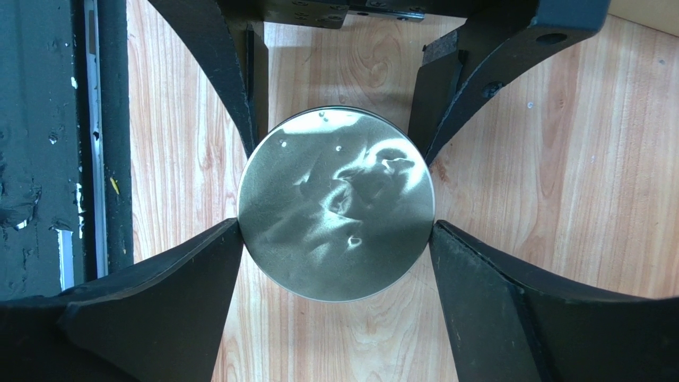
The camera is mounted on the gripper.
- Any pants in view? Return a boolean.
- false
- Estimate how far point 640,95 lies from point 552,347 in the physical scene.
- around 7.3 inches
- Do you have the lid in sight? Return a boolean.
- true
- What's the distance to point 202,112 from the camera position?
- around 8.7 inches
